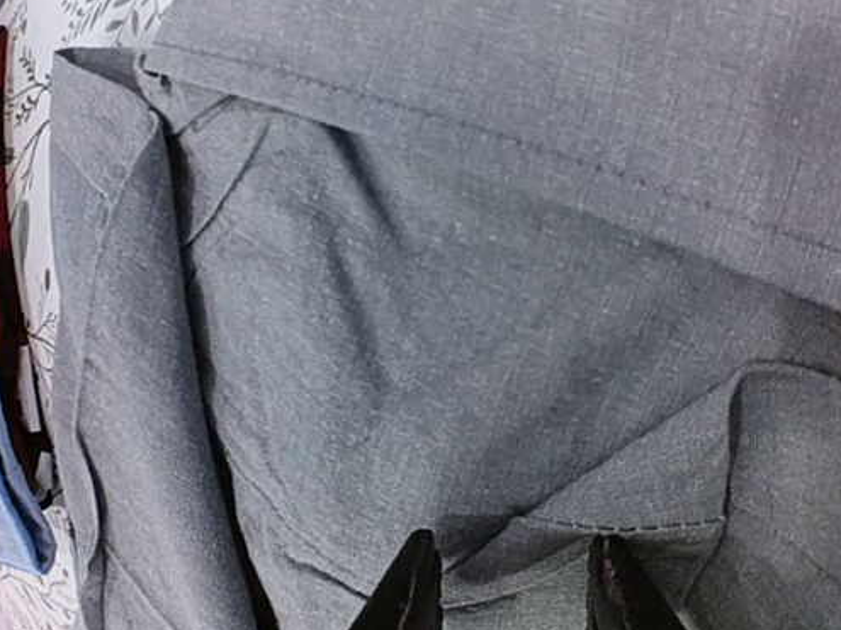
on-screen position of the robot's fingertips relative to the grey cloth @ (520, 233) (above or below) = below
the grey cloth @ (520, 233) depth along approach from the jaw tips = 2.2 centimetres
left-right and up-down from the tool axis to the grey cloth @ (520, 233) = right: 0.1 centimetres, then up: 5.1 centimetres
